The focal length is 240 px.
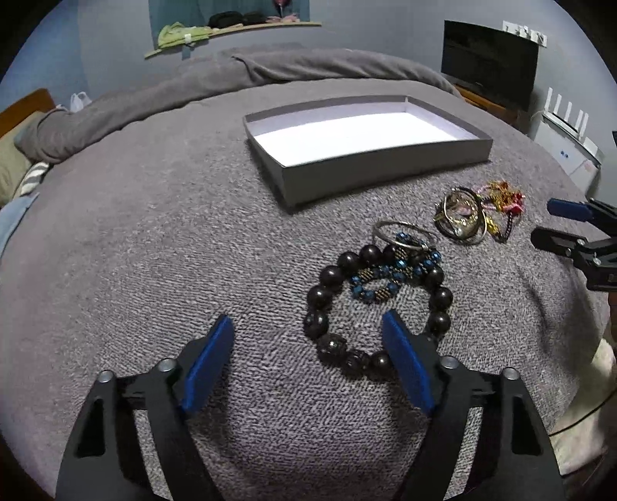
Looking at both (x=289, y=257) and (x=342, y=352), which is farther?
(x=289, y=257)

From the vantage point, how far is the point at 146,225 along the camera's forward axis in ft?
0.648

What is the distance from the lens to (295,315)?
0.424ft

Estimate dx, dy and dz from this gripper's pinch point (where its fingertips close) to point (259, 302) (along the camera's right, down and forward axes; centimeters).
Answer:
(-2.8, -0.7, 0.4)

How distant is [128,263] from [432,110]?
46.2cm

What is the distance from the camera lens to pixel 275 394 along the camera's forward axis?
0.103 m

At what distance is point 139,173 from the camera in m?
0.283

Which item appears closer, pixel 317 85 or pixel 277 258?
pixel 277 258

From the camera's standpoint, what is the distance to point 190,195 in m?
0.221

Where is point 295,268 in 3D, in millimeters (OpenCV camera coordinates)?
(-8, 9, 149)

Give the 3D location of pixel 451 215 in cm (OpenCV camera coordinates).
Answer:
(12.0, -3.3, 17.2)

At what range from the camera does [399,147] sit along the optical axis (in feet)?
0.585

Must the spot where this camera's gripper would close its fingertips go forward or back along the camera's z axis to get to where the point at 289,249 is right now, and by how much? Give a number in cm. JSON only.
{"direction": "forward", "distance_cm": 3.0}

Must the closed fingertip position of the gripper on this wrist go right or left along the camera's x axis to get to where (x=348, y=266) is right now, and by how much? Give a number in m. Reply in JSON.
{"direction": "right", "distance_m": 0.024}

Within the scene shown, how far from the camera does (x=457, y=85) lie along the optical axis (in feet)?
3.258

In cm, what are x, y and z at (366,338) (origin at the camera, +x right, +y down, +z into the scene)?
(3.1, 4.5, 11.9)

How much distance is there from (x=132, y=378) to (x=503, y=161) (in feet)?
1.442

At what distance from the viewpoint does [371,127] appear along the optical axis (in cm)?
30.1

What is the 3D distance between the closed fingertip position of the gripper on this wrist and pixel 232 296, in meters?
0.047

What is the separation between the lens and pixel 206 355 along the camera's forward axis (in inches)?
3.10

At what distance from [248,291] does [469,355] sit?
14.2cm

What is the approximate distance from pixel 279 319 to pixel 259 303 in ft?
0.053

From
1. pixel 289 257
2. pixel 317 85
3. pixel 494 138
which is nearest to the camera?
pixel 289 257

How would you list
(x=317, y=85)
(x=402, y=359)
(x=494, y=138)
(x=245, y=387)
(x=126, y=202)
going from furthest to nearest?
(x=317, y=85) > (x=494, y=138) > (x=126, y=202) > (x=245, y=387) > (x=402, y=359)

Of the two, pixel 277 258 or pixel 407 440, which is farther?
pixel 277 258

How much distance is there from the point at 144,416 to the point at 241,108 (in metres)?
0.529

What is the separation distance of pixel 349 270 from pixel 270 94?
1.771 feet
